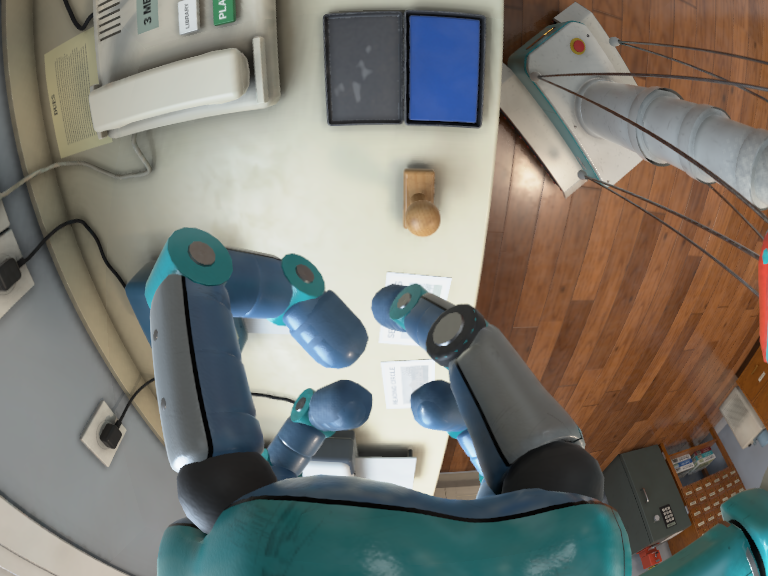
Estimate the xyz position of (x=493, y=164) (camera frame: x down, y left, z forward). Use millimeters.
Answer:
(-125, -111, 333)

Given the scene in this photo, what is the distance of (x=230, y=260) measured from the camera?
6.7cm

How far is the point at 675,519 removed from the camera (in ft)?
5.339

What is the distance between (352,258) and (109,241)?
0.344 metres

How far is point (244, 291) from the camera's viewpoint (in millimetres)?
69

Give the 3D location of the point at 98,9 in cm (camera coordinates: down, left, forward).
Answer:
(-27.7, 28.4, 18.9)

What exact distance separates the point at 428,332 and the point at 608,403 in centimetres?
237.3

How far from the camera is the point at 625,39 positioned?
0.795 meters

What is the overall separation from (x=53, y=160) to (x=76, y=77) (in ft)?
0.414

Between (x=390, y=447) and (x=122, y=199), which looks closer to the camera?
(x=122, y=199)

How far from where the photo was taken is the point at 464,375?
0.212ft

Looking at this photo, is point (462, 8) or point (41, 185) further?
point (41, 185)

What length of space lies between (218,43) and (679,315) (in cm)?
216.8

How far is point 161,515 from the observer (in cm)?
52.7

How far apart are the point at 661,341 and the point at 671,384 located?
57.4cm

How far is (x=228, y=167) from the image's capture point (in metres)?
0.335

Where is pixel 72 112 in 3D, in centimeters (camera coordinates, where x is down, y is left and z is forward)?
(-21.8, 38.6, 27.8)

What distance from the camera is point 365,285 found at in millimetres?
417

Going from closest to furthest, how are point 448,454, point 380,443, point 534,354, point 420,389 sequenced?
1. point 420,389
2. point 380,443
3. point 534,354
4. point 448,454

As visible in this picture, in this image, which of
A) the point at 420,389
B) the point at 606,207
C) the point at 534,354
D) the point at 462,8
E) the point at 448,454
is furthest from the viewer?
the point at 448,454

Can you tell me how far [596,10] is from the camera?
0.757 metres

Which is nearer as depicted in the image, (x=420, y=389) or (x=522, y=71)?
(x=420, y=389)

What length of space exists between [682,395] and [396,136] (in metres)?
2.855
